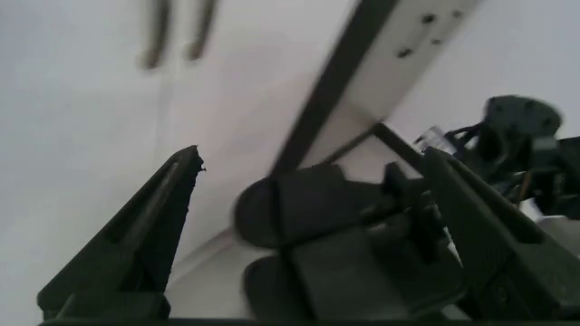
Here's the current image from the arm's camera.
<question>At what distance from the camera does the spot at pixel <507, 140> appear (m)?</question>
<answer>0.270 m.</answer>
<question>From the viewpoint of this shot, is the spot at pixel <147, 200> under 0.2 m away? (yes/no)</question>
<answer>Yes.</answer>
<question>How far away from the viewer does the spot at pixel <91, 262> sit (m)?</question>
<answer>I'd estimate 0.071 m.</answer>
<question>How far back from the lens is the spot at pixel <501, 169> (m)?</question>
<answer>I'd say 0.276 m.</answer>
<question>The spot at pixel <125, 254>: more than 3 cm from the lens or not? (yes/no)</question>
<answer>Yes.</answer>
